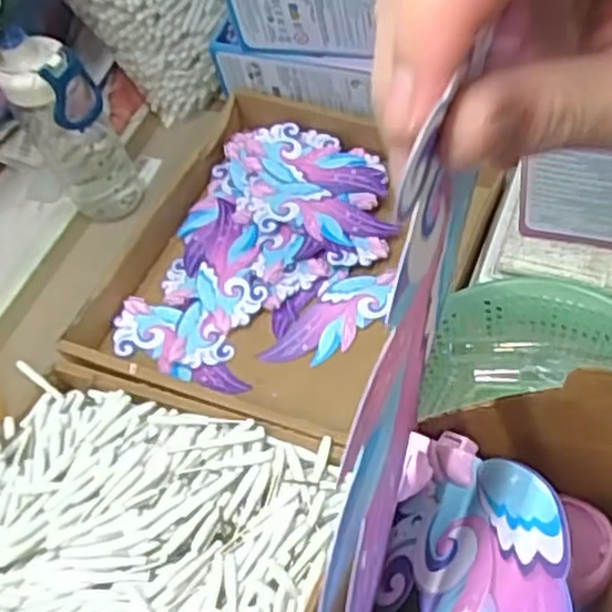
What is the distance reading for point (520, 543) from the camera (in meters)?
0.22

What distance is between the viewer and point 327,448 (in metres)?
0.68

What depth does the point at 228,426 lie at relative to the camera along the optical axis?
697 mm

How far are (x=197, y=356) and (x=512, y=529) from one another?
0.61 meters

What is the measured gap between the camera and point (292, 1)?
2.701 feet

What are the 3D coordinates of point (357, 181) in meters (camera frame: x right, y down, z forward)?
(0.062, -0.142, 0.874)

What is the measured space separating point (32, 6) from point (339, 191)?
440 millimetres

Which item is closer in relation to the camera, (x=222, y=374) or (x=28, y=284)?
(x=222, y=374)

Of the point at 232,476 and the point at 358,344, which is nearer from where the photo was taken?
the point at 232,476

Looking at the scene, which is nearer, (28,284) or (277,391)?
(277,391)

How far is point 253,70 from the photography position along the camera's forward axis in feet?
3.03

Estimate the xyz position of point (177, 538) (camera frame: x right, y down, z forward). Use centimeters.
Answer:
(-9.9, 18.9, 64.6)

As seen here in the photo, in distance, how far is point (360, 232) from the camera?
0.84 metres

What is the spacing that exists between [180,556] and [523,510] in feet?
1.53

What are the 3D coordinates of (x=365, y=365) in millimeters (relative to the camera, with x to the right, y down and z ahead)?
(62, 60, 762)

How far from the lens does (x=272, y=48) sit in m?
0.89

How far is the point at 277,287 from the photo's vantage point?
2.745ft

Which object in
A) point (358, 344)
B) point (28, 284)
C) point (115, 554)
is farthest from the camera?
point (28, 284)

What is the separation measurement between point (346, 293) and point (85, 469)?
296 mm

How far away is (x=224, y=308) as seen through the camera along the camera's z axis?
2.738 ft

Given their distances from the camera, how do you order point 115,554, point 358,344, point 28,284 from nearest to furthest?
point 115,554 < point 358,344 < point 28,284

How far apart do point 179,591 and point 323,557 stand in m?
0.12

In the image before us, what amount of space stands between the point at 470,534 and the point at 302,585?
423 mm
